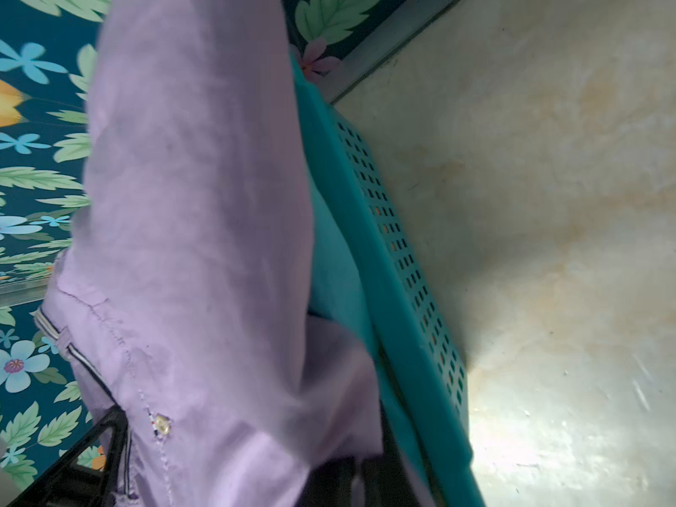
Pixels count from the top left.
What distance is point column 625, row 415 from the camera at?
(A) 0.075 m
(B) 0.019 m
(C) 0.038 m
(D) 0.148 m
D
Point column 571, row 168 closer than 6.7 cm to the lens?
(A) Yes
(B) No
B
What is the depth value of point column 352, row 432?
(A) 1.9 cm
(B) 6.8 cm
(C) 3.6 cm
B
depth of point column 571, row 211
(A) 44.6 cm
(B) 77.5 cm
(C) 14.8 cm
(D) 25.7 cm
C
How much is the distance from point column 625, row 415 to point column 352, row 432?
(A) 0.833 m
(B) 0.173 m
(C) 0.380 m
B
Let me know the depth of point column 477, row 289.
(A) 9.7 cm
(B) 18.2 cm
B
